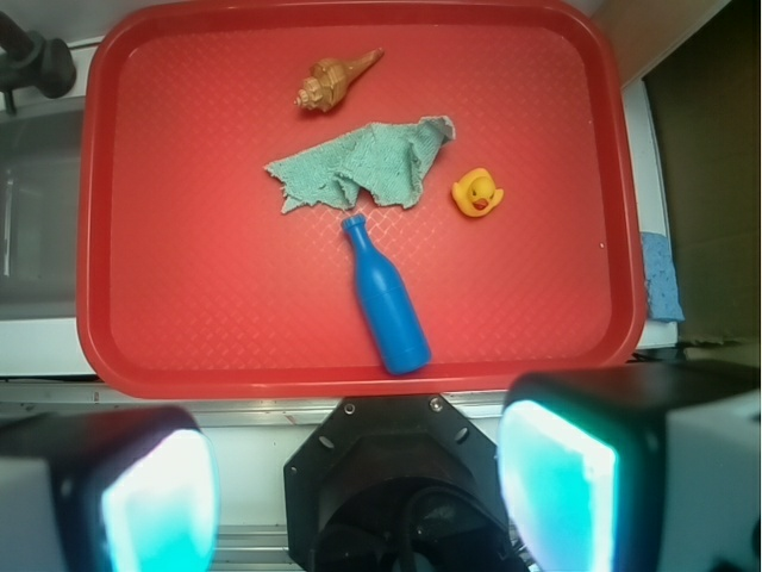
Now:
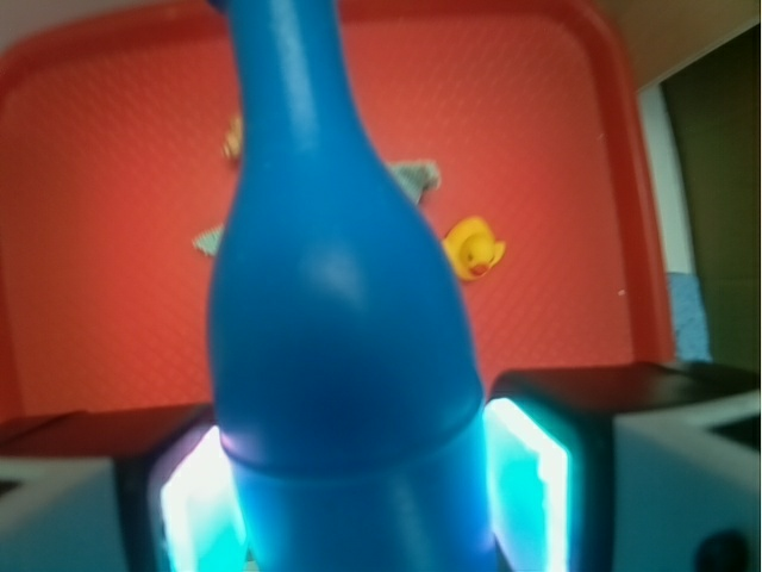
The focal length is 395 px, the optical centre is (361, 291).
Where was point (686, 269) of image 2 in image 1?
[662, 237]
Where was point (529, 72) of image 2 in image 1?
[533, 68]
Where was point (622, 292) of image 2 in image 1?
[602, 245]
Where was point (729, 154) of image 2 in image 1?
[696, 137]
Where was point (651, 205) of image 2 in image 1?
[629, 175]
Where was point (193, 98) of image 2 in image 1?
[275, 67]
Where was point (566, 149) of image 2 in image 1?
[560, 128]
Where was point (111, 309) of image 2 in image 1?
[193, 214]
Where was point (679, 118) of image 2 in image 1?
[659, 114]
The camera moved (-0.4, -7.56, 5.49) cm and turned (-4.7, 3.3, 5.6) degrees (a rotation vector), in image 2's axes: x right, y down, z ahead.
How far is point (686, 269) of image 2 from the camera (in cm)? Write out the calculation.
Same point in image 1: (662, 237)
Lens distortion: too large to triangulate
Depth ≈ 24.9 cm
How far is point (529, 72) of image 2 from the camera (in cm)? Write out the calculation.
Same point in image 1: (533, 68)
Lens distortion: too large to triangulate
Depth ≈ 23.2 cm
